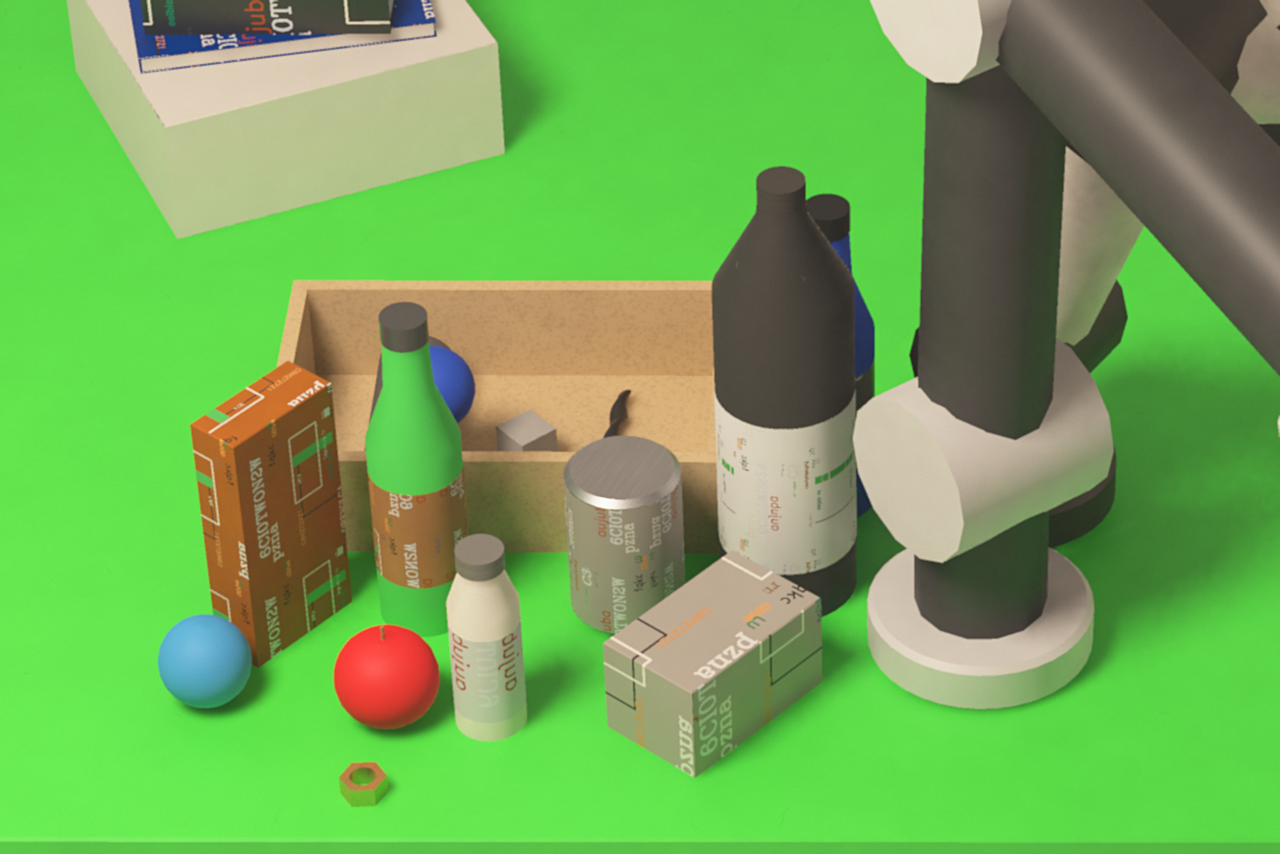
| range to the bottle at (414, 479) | 9.1 feet |
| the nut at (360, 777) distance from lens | 9.0 feet |
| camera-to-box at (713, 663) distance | 8.9 feet |
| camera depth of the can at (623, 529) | 9.1 feet |
